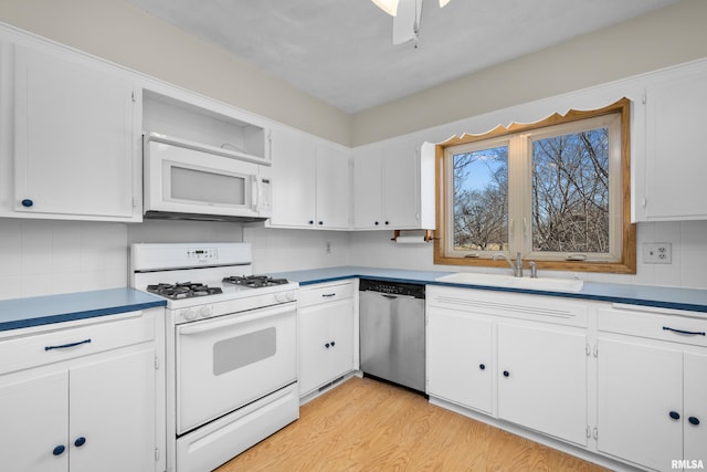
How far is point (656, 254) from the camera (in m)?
2.021
